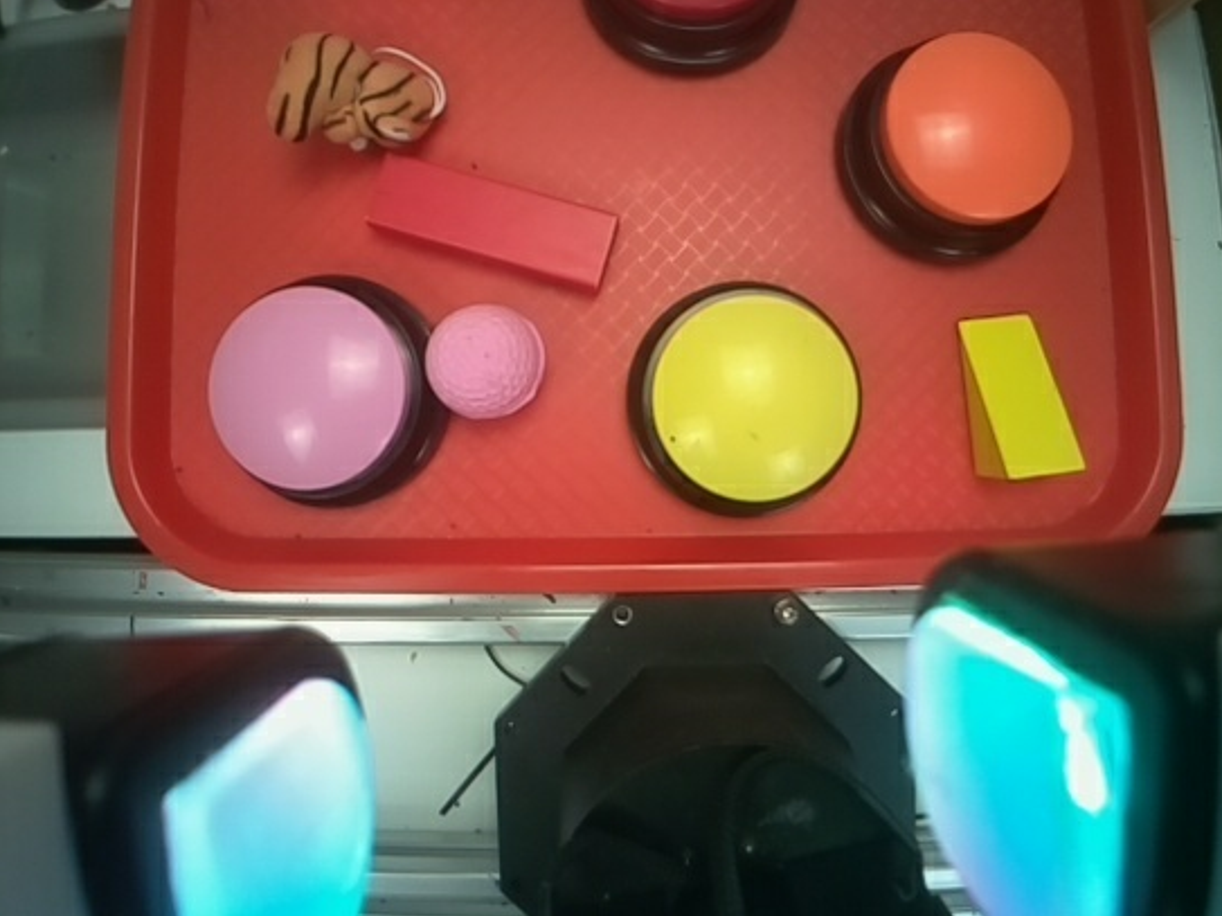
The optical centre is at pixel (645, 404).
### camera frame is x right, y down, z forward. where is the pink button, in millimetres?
(-108, -5, 245)

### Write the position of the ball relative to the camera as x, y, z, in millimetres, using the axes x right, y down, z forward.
(-52, -14, 244)

